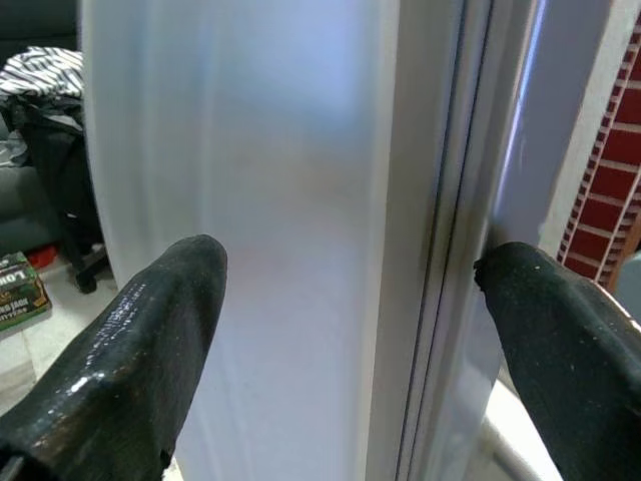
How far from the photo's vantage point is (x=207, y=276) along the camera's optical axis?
8.4 cm

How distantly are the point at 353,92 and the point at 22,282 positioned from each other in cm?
125.6

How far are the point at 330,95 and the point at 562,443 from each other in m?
0.092

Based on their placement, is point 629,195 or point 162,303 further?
point 629,195

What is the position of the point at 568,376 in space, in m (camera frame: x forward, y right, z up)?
(0.068, 0.042, -0.024)

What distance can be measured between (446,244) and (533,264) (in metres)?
0.022

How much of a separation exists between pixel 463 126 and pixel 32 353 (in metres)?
1.234

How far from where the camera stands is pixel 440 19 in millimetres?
80

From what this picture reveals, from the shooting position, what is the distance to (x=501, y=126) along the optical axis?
83 millimetres

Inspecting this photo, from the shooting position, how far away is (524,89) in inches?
3.12

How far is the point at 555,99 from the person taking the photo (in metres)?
0.086

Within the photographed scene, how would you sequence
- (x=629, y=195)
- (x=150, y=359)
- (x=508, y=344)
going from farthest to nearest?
(x=629, y=195) → (x=508, y=344) → (x=150, y=359)

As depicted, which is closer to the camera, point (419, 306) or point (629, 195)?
point (419, 306)

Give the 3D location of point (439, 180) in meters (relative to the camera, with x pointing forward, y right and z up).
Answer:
(0.093, 0.027, 0.012)

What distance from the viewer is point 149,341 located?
6.1 centimetres

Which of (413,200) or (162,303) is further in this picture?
(413,200)

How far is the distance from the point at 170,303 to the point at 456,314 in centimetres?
7.0

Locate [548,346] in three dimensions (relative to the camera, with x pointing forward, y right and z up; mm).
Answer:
(73, 41, -20)

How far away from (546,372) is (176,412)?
66 millimetres

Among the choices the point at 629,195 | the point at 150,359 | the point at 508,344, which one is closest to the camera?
the point at 150,359

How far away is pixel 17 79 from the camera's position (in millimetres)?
984

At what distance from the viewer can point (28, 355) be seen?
3.305 ft

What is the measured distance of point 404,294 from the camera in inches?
4.43
